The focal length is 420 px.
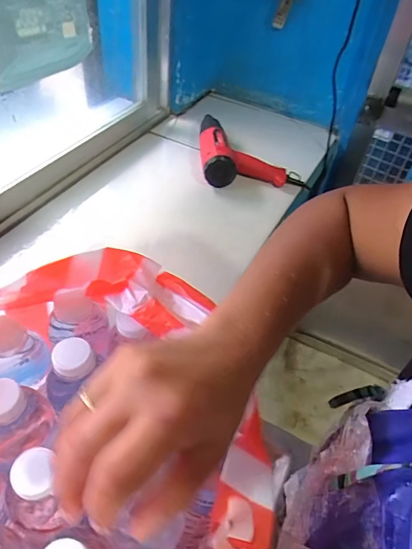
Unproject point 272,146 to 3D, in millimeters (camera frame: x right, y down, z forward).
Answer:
(179, -345, 1122)

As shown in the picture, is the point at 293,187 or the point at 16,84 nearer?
the point at 16,84

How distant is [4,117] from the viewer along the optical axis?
685 millimetres

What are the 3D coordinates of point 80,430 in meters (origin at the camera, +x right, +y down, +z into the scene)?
(-0.061, 0.075, 0.202)

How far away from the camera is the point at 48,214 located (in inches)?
38.11

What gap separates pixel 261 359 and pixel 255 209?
2.110 ft

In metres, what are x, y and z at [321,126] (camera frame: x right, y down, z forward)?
(0.314, -0.399, 1.125)

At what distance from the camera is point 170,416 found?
0.641 ft

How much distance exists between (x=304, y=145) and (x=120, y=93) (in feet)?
1.71

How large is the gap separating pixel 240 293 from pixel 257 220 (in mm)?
588

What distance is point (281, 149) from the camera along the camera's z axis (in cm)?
113.3

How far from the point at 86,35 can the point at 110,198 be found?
0.988 feet

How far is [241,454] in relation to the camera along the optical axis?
0.27 metres

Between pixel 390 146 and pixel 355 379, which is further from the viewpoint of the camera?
pixel 390 146

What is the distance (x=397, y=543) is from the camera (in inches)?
8.74

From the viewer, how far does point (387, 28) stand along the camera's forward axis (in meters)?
0.95

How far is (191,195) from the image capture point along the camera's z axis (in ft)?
2.90

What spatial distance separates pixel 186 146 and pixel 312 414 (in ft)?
3.47

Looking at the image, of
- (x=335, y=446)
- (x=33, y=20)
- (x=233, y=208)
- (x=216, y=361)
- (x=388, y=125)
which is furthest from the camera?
(x=388, y=125)

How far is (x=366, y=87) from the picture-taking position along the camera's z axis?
109.9 cm

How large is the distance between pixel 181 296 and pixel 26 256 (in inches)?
18.82

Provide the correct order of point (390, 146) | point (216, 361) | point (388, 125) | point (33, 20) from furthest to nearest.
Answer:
point (390, 146)
point (388, 125)
point (33, 20)
point (216, 361)

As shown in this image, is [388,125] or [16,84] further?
[388,125]
